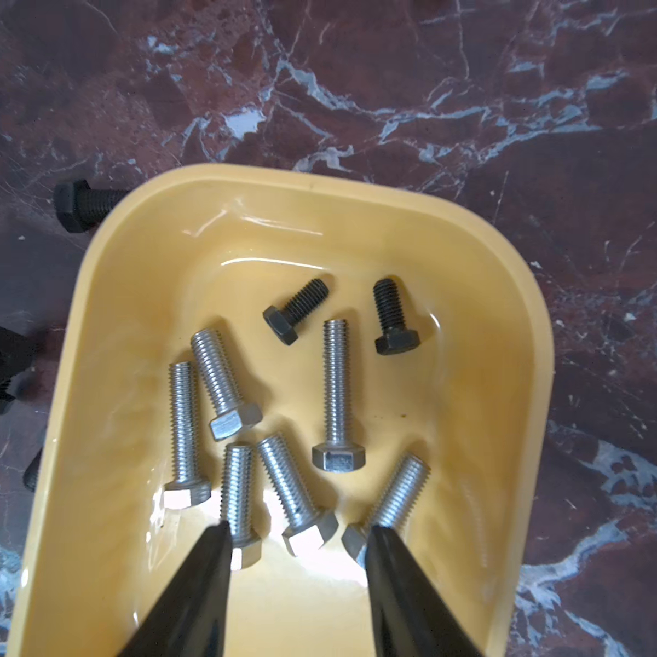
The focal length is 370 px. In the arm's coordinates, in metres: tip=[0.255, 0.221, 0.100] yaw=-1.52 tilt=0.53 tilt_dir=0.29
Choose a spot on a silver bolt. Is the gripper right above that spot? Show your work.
Silver bolt: at (237, 414)
Spot straight below the gripper: (320, 460)
Gap right in the image ≈ -0.037 m
Gap up in the image ≈ 0.019 m
Image right, in the arm's axes = (cos(yaw), sin(yaw)) = (cos(-1.52), sin(-1.52)) = (0.051, -0.999)
Image up, in the arm's axes = (-sin(yaw), cos(yaw)) = (0.999, 0.051)
Move = gap right × image right + gap up × image up = -0.037 × (0.051, -0.999) + 0.019 × (0.999, 0.051) = (0.017, 0.038) m
New position = tip + move = (0.255, 0.221) + (0.017, 0.038) = (0.272, 0.259) m
Length of the move = √(0.017² + 0.038²) = 0.042 m
Lined up (within 0.02 m)? 0.042 ≥ 0.02, so no
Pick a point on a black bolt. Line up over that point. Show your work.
Black bolt: at (281, 320)
Spot straight below the gripper: (320, 460)
Gap right in the image ≈ -0.018 m
Gap up in the image ≈ 0.059 m
Image right, in the arm's axes = (cos(yaw), sin(yaw)) = (cos(-1.52), sin(-1.52)) = (0.051, -0.999)
Image up, in the arm's axes = (-sin(yaw), cos(yaw)) = (0.999, 0.051)
Move = gap right × image right + gap up × image up = -0.018 × (0.051, -0.999) + 0.059 × (0.999, 0.051) = (0.058, 0.021) m
New position = tip + move = (0.255, 0.221) + (0.058, 0.021) = (0.313, 0.242) m
Length of the move = √(0.058² + 0.021²) = 0.062 m
Already lined up (within 0.02 m)? 0.062 ≥ 0.02, so no
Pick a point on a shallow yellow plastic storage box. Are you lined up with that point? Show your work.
Shallow yellow plastic storage box: at (215, 240)
Spot straight below the gripper: (320, 460)
Gap right in the image ≈ -0.050 m
Gap up in the image ≈ 0.095 m
Image right, in the arm's axes = (cos(yaw), sin(yaw)) = (cos(-1.52), sin(-1.52)) = (0.051, -0.999)
Image up, in the arm's axes = (-sin(yaw), cos(yaw)) = (0.999, 0.051)
Move = gap right × image right + gap up × image up = -0.050 × (0.051, -0.999) + 0.095 × (0.999, 0.051) = (0.092, 0.055) m
New position = tip + move = (0.255, 0.221) + (0.092, 0.055) = (0.347, 0.276) m
Length of the move = √(0.092² + 0.055²) = 0.107 m
Lined up (within 0.02 m)? 0.107 ≥ 0.02, so no
